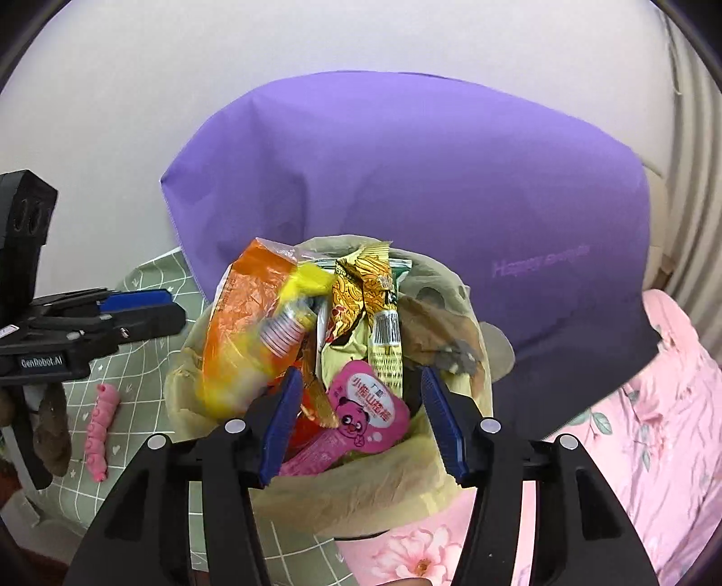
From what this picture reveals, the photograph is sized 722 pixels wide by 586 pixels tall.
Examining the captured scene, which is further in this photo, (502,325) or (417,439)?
(502,325)

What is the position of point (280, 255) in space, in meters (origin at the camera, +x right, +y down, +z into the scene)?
(-0.058, -0.034, 0.195)

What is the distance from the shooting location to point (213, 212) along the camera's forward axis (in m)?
0.30

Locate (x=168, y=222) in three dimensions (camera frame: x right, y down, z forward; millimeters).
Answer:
(-296, -122, 346)

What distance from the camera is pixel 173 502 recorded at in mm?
48

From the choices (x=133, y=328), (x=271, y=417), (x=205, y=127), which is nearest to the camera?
(x=271, y=417)

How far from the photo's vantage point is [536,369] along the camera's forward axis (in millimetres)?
425

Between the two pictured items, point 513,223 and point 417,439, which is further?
point 513,223

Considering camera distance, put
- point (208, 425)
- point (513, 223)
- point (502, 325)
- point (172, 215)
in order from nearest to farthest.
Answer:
point (208, 425) < point (172, 215) < point (513, 223) < point (502, 325)

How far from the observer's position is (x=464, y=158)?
0.28 metres

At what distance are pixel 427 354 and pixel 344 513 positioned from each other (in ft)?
0.31

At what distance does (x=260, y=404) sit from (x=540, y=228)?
1.388 feet

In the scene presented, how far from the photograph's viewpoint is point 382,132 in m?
0.26

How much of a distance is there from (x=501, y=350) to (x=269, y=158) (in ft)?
0.96

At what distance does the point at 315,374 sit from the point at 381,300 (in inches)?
2.14

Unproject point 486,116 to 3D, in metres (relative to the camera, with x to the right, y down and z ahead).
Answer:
(0.167, -0.246, 0.283)

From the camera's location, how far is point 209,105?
26.5 centimetres

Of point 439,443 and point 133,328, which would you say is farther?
point 133,328

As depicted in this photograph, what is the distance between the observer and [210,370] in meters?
0.16

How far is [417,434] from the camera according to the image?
0.403 ft

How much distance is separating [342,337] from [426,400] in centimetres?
5.8

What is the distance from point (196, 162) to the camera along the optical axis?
0.27 m

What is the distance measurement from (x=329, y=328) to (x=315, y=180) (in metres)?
0.18
